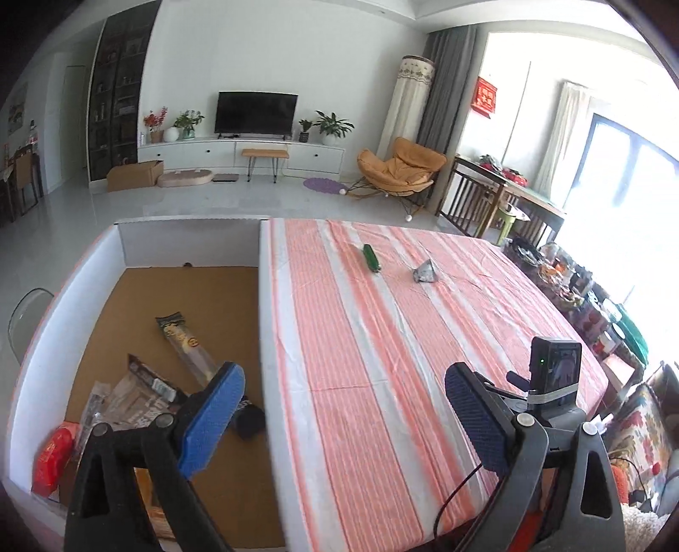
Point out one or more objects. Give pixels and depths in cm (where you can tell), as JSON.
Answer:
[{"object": "red packet", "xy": [54, 458]}, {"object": "cluttered side table", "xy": [573, 280]}, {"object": "white box", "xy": [265, 323]}, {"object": "green packet", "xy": [371, 258], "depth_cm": 55.5}, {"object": "long clear stick packet", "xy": [187, 344]}]

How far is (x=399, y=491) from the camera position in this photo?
0.220 m

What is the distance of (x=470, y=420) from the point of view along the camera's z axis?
0.084 metres

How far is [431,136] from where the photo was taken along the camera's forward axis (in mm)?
2291

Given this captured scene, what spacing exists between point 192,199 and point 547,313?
2403 mm

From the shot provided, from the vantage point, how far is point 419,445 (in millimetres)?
269

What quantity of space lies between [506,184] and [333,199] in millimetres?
1521

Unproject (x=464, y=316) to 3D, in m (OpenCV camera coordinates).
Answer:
(0.248, 0.050, 0.489)

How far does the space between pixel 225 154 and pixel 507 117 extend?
10.063ft

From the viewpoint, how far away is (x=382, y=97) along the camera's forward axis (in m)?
2.349

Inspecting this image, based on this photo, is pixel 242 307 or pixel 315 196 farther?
pixel 315 196

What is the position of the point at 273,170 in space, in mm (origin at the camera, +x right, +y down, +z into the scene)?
(-723, -1265, 2449)

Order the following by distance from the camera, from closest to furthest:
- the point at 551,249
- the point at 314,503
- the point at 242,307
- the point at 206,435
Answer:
the point at 206,435 → the point at 314,503 → the point at 242,307 → the point at 551,249

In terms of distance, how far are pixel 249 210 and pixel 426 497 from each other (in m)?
2.009

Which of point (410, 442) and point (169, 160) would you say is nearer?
point (410, 442)

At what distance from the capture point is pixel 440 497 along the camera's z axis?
21.4 centimetres

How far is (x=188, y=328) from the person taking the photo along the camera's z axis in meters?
0.320

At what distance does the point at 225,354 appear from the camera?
307mm
